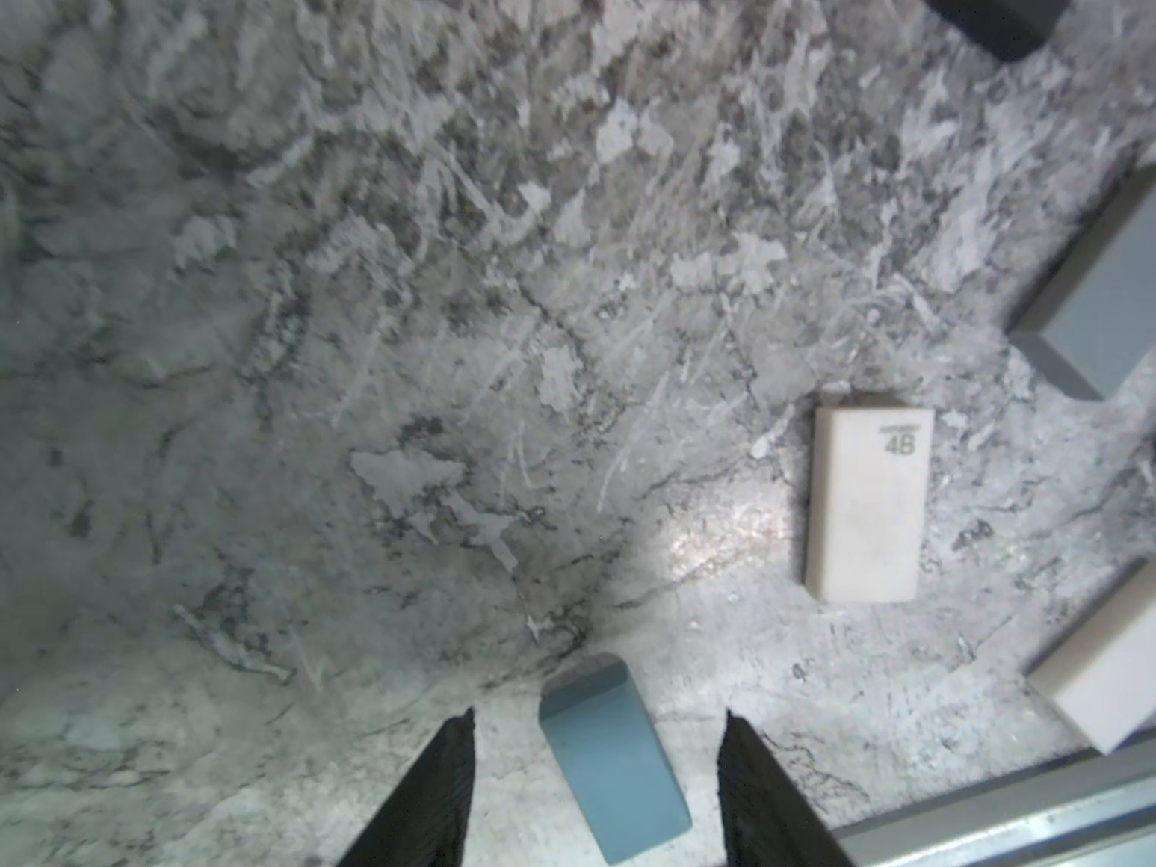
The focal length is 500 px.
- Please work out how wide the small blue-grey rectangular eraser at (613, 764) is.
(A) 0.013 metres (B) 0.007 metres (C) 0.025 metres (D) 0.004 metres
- C
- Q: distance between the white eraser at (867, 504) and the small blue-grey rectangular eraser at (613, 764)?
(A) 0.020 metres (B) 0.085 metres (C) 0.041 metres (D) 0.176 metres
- B
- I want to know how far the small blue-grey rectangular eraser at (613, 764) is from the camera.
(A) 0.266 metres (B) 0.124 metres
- B
